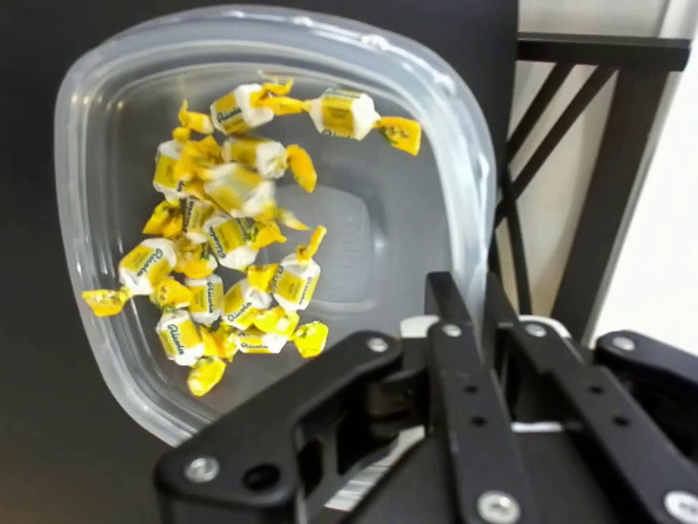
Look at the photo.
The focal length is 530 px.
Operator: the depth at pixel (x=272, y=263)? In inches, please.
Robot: Roughly 8.4 in from the viewpoint.
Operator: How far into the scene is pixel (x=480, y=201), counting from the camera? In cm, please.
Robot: That's 15.6 cm.
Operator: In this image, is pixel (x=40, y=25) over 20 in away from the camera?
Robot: No
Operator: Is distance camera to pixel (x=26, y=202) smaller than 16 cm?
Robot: No
